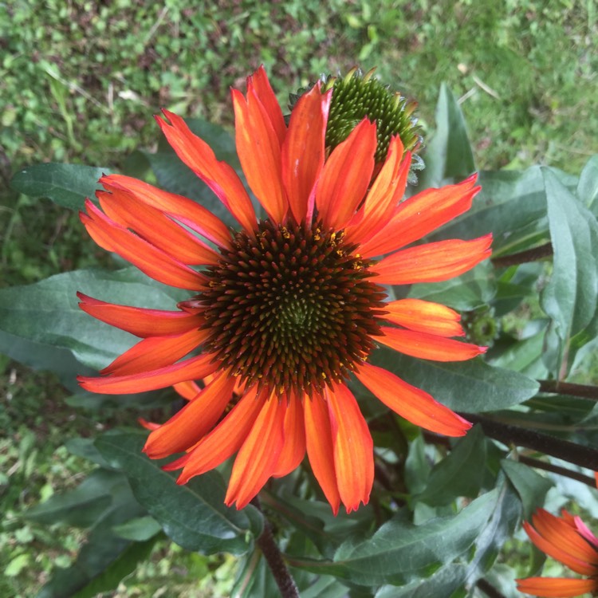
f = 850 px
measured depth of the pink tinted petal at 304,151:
16.5 centimetres
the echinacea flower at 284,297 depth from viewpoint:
18.0 centimetres
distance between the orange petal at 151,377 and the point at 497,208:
10.8 centimetres
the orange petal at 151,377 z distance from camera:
16.3 centimetres
